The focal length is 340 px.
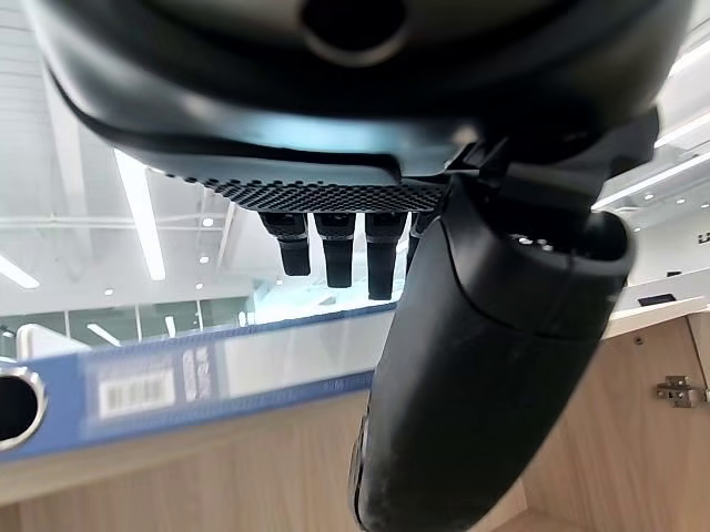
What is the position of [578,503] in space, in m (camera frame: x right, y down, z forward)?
(0.282, 0.306, 0.456)

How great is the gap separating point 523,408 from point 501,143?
1.86 inches

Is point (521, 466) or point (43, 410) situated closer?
point (521, 466)

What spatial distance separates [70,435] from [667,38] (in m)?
0.20

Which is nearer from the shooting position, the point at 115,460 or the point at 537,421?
the point at 537,421

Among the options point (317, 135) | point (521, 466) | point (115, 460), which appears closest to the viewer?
point (317, 135)

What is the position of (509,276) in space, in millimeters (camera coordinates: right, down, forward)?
(21, 0, 52)

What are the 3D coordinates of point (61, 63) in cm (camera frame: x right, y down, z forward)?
(-4.1, -2.9, 4.4)

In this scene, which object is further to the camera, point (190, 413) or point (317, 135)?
point (190, 413)

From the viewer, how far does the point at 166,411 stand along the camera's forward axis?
0.14m

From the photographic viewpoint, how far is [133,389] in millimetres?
131

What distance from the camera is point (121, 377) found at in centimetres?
13.0

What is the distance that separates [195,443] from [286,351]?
59mm

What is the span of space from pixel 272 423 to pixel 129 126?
130 millimetres

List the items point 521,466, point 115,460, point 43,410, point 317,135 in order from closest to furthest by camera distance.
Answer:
point 317,135 < point 521,466 < point 43,410 < point 115,460

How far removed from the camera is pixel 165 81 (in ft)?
0.14

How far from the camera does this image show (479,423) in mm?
66

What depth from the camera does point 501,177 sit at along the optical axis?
5.3cm

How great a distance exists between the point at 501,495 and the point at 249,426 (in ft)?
0.36

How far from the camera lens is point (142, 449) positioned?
14.3 cm

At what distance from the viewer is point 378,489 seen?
87mm

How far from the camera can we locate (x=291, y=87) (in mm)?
44

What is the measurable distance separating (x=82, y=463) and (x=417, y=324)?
6.26 inches
